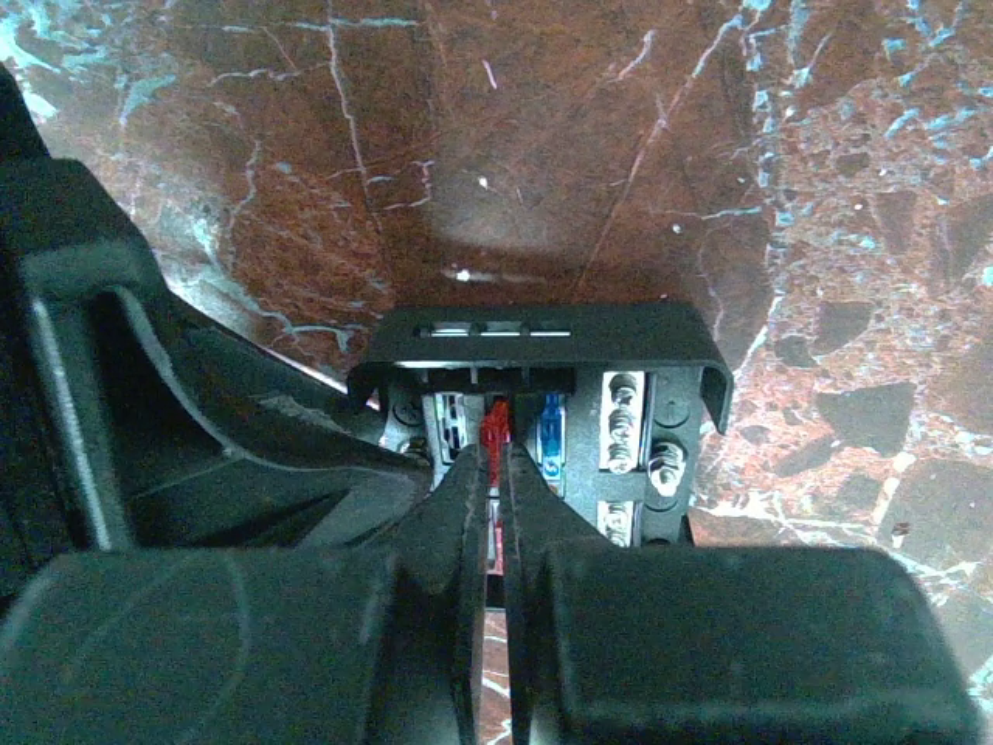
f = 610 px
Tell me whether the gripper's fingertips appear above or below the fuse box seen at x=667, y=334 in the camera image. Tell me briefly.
In the camera image, the gripper's fingertips are below the fuse box seen at x=667, y=334.
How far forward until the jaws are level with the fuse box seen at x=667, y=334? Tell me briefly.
The fuse box seen at x=667, y=334: 1.7 centimetres.
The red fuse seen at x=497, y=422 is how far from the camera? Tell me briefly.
14.8 centimetres.
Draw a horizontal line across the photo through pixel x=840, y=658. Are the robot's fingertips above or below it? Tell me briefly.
The robot's fingertips appear above pixel x=840, y=658 in the photo.
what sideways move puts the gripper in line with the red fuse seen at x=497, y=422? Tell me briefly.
Estimate: 0.5 centimetres right.
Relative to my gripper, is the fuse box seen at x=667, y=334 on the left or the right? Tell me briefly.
right
